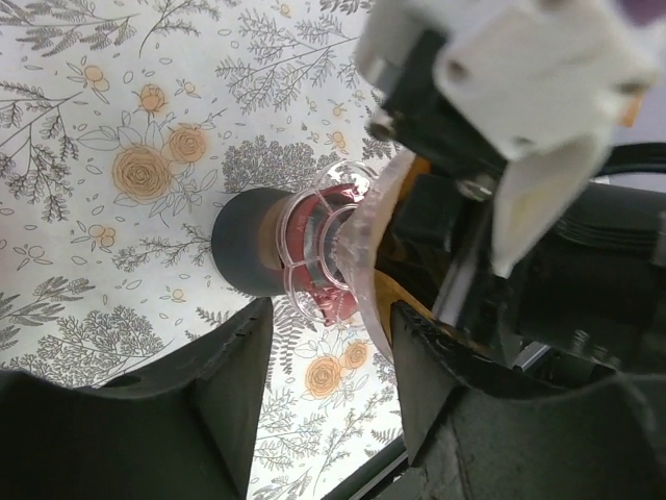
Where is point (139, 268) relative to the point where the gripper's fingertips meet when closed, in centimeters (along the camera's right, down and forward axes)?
(-14.1, -0.9, 14.7)

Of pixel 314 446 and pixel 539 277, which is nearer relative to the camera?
pixel 539 277

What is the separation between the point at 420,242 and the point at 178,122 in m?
0.261

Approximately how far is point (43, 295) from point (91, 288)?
0.090ft

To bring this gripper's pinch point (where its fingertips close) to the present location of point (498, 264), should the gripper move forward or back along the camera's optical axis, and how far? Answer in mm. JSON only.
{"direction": "back", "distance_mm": 47}

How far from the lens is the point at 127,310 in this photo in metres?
0.292

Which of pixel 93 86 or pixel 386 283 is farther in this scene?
pixel 93 86

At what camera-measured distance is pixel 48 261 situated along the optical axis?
0.869 ft

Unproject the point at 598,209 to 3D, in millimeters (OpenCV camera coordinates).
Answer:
(76, -13, 115)

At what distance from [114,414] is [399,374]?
0.305 ft

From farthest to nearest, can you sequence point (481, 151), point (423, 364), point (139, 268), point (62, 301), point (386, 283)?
1. point (139, 268)
2. point (62, 301)
3. point (386, 283)
4. point (423, 364)
5. point (481, 151)

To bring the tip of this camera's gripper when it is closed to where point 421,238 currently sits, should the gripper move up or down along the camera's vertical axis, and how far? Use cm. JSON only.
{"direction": "up", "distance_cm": 2.4}

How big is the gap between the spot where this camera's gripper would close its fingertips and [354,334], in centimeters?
26.7

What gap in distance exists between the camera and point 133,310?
0.295 meters

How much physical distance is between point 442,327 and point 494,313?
1.4cm

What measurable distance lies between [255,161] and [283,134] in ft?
0.122

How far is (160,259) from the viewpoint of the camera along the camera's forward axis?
0.997ft

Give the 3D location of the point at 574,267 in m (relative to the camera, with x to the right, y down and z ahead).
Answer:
(0.068, 0.004, 0.114)

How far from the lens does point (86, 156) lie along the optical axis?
0.275m

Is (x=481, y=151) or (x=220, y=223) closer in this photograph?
(x=481, y=151)

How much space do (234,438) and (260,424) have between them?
28.6 centimetres

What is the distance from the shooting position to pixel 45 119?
26.1 centimetres

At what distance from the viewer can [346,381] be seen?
404 mm

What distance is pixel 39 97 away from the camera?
0.259 m

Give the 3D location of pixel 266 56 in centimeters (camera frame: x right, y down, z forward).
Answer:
(-5.8, -16.8, 34.5)

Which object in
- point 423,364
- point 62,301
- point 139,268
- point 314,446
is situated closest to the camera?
point 423,364

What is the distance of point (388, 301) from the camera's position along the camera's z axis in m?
0.147
